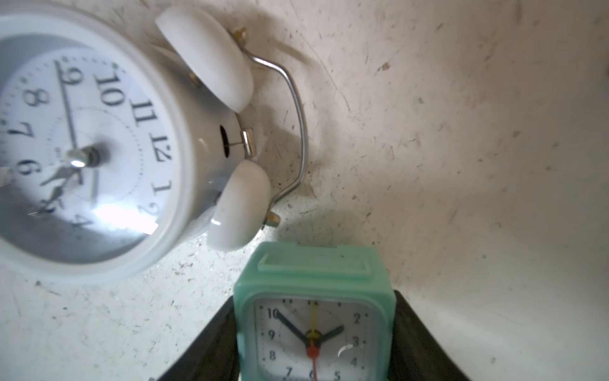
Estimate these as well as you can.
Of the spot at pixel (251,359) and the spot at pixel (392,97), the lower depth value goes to the spot at pixel (251,359).
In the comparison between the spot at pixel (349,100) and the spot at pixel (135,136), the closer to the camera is the spot at pixel (135,136).
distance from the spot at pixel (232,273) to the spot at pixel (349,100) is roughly 10.3 centimetres
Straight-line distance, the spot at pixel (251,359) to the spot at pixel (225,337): 1.6 centimetres.
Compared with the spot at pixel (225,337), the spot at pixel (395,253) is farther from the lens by 4.9 centimetres.
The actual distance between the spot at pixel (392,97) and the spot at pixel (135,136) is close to 10.5 centimetres.
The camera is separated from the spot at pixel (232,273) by 11.6 centimetres.
